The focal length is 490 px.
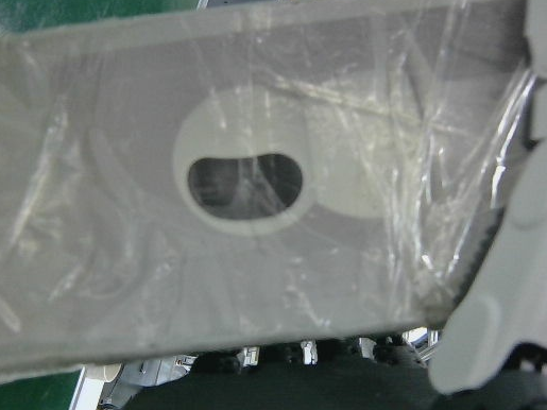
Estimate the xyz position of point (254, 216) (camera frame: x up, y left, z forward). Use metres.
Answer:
(-0.003, 0.005, 0.121)

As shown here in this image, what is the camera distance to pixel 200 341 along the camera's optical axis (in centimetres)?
11.8

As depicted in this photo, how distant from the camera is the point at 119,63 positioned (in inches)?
5.18

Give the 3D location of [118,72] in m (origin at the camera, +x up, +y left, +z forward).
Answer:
(0.034, 0.040, 0.131)

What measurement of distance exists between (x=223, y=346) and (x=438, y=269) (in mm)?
54

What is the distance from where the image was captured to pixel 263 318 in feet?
0.385

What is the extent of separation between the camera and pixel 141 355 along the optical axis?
0.392 feet

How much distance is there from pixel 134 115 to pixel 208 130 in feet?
0.065

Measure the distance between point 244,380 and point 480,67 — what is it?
93 mm

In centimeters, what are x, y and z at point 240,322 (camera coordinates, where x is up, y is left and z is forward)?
(-2.8, 0.8, 11.8)

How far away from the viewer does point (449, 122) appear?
0.120 m

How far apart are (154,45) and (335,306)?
82 mm

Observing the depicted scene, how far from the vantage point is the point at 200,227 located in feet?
0.403

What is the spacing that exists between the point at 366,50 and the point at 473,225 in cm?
5.1

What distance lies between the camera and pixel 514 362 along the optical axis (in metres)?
0.092

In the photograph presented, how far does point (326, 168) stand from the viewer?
12.1cm

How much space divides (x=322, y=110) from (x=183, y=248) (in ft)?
0.159

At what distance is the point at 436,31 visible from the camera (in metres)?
0.124
